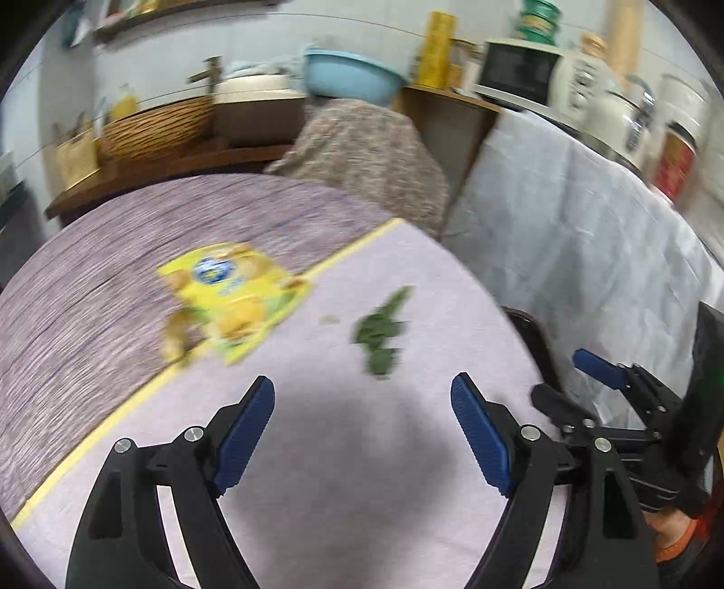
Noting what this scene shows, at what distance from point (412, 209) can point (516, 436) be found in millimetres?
883

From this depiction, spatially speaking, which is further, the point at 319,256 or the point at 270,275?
the point at 319,256

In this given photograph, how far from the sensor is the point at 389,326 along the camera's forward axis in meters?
0.228

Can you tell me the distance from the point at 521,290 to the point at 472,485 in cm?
55.7

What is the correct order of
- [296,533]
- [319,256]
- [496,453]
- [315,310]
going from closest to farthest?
[496,453] → [296,533] → [315,310] → [319,256]

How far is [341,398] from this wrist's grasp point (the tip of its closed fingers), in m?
0.063

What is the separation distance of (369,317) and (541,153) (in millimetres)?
585

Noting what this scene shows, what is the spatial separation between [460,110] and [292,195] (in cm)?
91.2

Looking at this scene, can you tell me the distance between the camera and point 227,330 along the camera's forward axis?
19.4 centimetres

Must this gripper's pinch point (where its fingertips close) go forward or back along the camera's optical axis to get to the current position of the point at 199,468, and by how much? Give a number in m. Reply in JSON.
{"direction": "back", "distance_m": 0.077}

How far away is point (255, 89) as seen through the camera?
45.9cm

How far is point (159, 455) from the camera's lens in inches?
2.23

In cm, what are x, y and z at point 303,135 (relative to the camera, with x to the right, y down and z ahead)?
(-15.0, -42.3, 59.9)

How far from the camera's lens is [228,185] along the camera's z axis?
0.381 metres

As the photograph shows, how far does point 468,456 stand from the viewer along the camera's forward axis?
162 mm

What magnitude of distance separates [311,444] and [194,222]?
0.303 metres

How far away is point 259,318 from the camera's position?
0.213m

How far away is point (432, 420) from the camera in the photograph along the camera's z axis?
0.180 metres

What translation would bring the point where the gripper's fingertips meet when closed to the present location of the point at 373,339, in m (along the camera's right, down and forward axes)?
(0.008, -0.007, 0.088)

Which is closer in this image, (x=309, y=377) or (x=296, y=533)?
(x=296, y=533)

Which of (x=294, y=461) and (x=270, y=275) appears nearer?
(x=294, y=461)

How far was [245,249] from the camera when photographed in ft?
0.824

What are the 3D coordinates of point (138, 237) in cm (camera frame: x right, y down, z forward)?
(-29.2, -8.6, 26.7)

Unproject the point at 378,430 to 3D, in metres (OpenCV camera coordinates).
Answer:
(0.010, 0.084, 0.170)

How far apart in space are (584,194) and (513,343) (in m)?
0.428

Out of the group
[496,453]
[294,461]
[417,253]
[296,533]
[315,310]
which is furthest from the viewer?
[417,253]

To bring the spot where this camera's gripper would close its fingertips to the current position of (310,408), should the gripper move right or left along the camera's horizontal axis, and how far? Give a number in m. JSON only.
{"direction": "left", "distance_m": 0.035}
